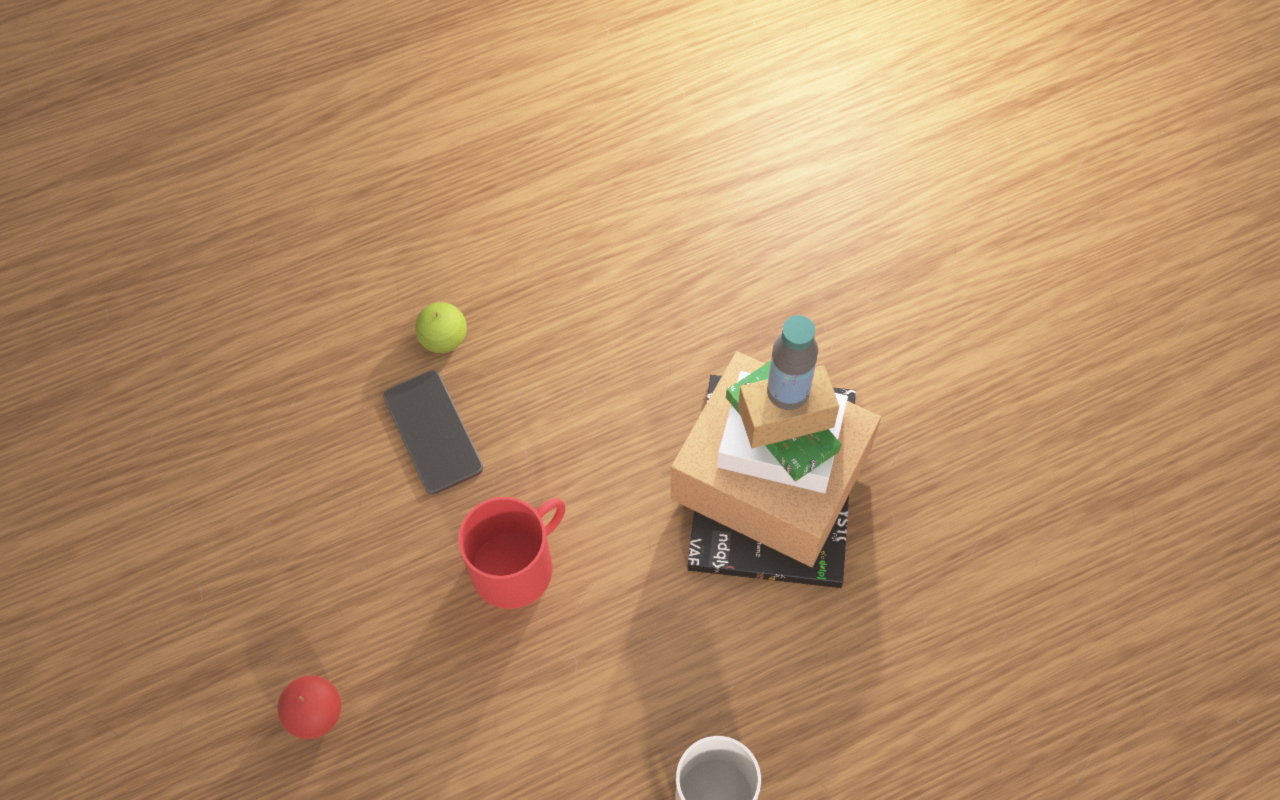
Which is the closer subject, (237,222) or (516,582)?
(516,582)

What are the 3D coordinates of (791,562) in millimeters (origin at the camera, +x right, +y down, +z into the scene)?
(165, 177, 1522)

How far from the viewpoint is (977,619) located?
151.1 centimetres

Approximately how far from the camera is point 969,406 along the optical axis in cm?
162.5

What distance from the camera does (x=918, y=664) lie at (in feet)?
4.890

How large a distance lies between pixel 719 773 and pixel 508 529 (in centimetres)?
35.1

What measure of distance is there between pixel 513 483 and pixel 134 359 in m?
0.489

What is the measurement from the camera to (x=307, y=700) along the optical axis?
4.670 feet

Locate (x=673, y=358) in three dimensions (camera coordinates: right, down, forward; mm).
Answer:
(40, -49, 1660)

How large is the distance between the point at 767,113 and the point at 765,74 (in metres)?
0.064

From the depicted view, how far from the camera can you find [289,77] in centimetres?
185.7

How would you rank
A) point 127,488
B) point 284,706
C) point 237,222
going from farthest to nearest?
1. point 237,222
2. point 127,488
3. point 284,706

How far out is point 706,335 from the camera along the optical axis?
1673 millimetres

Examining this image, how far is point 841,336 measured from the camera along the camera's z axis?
1669mm

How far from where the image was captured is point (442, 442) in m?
1.607

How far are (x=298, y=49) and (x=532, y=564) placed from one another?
0.850 m

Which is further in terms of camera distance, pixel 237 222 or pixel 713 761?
pixel 237 222
